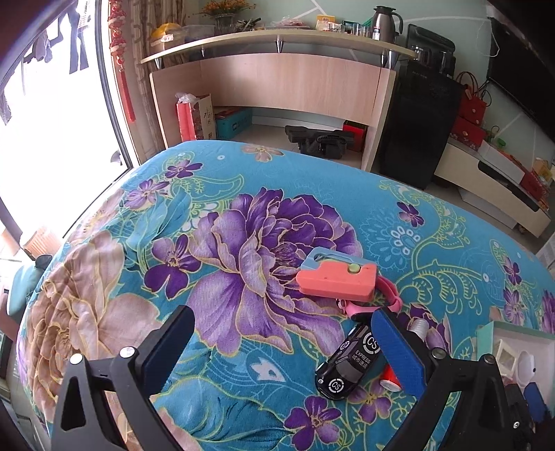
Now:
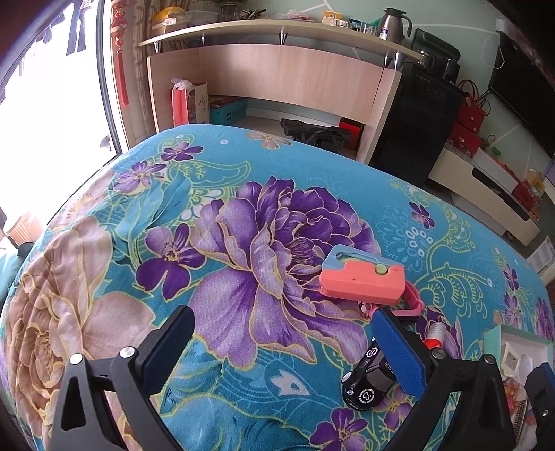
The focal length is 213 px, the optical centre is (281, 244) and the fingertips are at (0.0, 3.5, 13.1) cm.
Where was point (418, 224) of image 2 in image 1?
[405, 223]
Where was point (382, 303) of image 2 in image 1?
[356, 300]
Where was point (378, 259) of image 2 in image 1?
[353, 259]
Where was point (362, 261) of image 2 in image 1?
[337, 261]
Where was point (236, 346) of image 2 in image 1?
[223, 336]
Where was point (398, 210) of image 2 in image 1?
[384, 211]
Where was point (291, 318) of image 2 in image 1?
[272, 313]
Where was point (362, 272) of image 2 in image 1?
[335, 271]
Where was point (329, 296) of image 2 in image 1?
[306, 293]
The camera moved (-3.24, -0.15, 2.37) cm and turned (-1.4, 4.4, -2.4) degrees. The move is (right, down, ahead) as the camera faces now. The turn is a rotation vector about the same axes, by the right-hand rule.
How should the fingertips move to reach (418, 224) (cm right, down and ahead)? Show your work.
In image 1: (405, 223)
Lens distortion: too large to triangulate
Depth: about 23.8 cm
Right of the camera: about 18.0 cm
Down from the camera: about -2.6 cm
Offset = (right, down, depth) - fingertips = (18.0, -2.6, 23.8) - (0.0, 3.5, 13.1) = (18.0, -6.1, 10.7) cm
Would the fingertips close on that exact spot? no
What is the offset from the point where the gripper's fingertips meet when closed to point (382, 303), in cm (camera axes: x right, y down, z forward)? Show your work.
In image 1: (356, 300)
Lens distortion: too large to triangulate
Depth: about 14.7 cm
Right of the camera: about 7.8 cm
Down from the camera: about 4.5 cm
Offset = (right, down, depth) - fingertips = (7.8, 4.5, 14.7) - (0.0, 3.5, 13.1) = (7.8, 1.0, 1.6) cm
Would the fingertips close on that exact spot? no
